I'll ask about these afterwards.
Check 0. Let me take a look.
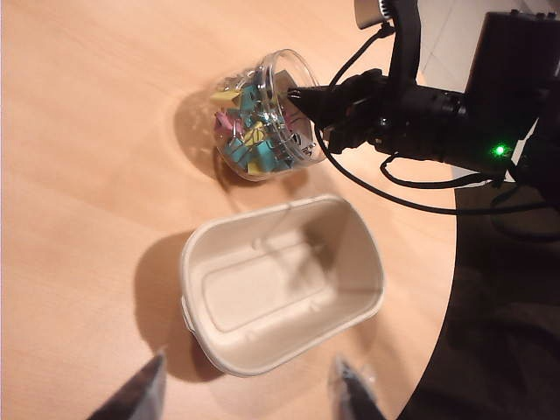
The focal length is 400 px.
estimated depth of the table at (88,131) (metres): 0.316
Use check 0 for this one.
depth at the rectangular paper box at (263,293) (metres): 0.348
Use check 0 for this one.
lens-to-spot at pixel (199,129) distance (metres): 0.372
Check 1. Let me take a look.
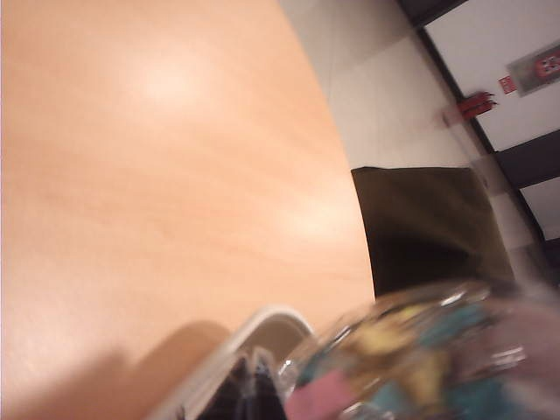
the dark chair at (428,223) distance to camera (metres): 0.659
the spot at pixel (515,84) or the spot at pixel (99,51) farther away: spot at pixel (515,84)
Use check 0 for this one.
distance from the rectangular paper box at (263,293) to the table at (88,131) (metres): 0.195
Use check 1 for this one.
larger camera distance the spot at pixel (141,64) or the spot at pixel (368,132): spot at pixel (368,132)
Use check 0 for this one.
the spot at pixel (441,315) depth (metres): 0.462
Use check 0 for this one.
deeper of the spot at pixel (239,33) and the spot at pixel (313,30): spot at pixel (313,30)
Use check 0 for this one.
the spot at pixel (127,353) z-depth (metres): 0.280
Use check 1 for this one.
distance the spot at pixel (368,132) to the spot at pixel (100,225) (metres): 2.257
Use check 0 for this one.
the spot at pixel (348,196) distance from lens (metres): 0.446
